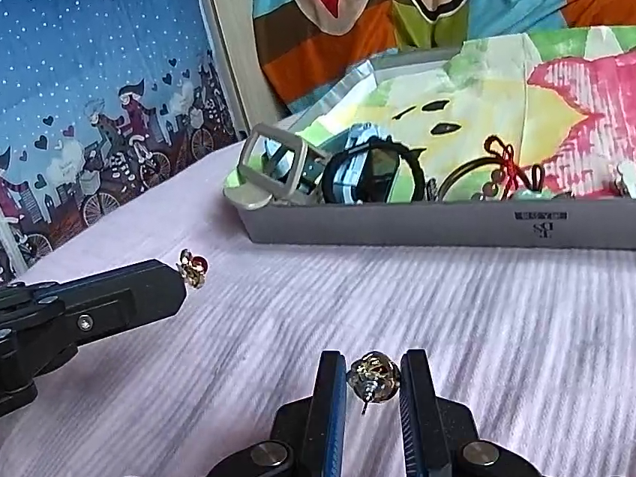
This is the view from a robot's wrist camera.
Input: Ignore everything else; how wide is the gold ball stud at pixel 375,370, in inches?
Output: Just about 0.5 inches.
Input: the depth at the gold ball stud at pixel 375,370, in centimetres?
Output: I'd say 11.4 centimetres.
